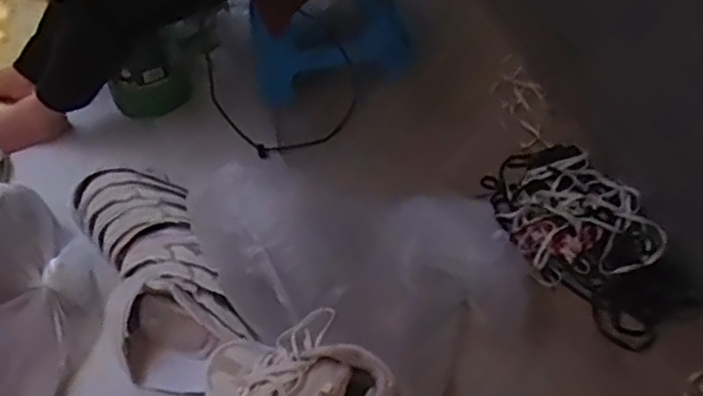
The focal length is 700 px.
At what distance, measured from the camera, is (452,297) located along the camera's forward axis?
3.317ft

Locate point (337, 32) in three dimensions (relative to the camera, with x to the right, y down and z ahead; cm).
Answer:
(-2.8, -34.1, 144.1)

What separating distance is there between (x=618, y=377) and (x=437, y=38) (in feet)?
2.375

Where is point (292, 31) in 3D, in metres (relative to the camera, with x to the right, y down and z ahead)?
(-0.123, -0.349, 1.471)

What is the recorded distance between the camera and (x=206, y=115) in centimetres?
163.8

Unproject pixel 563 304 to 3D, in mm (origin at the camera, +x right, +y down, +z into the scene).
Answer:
(321, 161, 1047)

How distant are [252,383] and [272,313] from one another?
21.3cm

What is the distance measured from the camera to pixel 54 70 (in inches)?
54.86

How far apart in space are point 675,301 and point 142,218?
32.40 inches

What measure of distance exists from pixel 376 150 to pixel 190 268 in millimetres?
667

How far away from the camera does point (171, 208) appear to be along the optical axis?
1.065 m

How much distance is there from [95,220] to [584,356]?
2.542 ft

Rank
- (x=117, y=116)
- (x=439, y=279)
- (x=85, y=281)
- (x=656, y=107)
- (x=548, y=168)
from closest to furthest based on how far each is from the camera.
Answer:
(x=656, y=107), (x=439, y=279), (x=85, y=281), (x=548, y=168), (x=117, y=116)

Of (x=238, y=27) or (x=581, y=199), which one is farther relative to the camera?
(x=238, y=27)

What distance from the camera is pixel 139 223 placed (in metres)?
1.065

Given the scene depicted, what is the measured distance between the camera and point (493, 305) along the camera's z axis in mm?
1004

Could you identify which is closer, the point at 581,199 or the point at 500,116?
the point at 581,199

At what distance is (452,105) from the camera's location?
56.47 inches

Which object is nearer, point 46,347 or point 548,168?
point 46,347

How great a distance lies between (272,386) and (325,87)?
961 millimetres

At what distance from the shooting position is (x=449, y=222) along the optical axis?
102.9 centimetres

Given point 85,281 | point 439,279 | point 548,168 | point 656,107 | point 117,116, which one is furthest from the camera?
point 117,116

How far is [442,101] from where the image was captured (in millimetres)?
1438
